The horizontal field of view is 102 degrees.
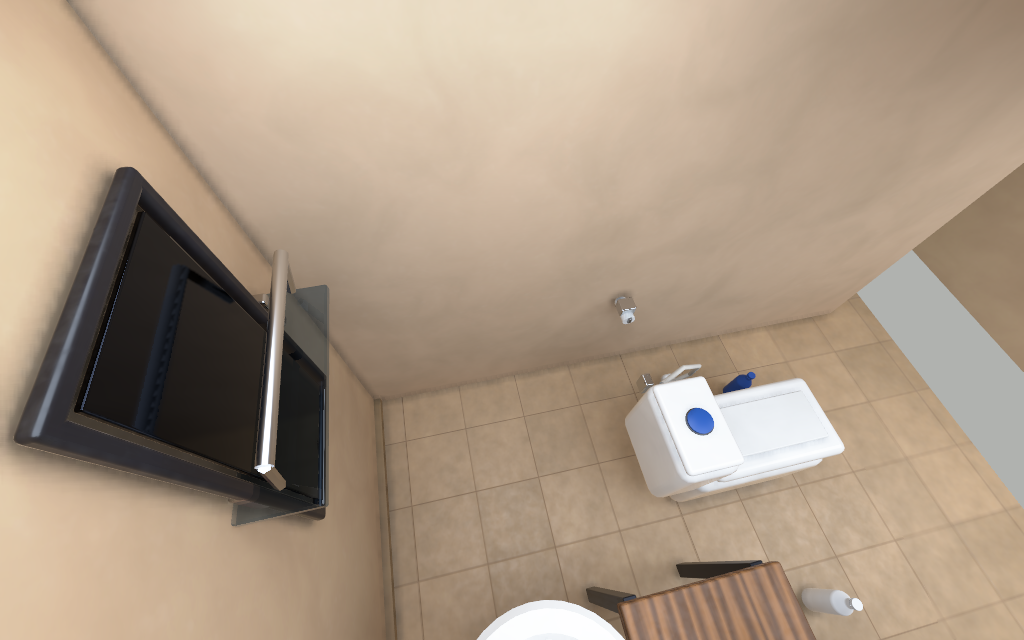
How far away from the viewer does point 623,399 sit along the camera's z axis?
8.610 ft

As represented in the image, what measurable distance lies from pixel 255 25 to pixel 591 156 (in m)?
0.907

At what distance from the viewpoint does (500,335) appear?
2195 millimetres

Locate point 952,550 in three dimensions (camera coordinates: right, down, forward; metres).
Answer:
(2.352, 1.231, 2.226)

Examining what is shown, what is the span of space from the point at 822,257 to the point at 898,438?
4.232 feet

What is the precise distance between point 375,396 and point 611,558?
158.9 centimetres

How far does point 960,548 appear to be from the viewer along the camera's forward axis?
2.231 metres

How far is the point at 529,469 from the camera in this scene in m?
2.398

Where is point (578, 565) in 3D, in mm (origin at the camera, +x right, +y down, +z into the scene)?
(344, 1271, 2158)

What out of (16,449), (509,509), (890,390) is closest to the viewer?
(16,449)

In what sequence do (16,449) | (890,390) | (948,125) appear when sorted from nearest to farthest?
1. (16,449)
2. (948,125)
3. (890,390)

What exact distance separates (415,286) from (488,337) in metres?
0.611

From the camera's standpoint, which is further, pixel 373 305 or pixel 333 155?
pixel 373 305

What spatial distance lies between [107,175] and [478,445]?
6.699ft

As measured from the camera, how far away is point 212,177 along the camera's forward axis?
1102 millimetres

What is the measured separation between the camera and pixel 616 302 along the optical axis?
6.952 ft

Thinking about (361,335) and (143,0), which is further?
(361,335)

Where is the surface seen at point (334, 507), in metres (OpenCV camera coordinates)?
(-0.682, 0.720, 1.601)

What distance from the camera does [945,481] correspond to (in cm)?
240.6

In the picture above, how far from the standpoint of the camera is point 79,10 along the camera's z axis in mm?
769

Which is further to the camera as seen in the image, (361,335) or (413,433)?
(413,433)

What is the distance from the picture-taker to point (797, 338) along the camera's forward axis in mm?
2873

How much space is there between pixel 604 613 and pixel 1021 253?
3443mm
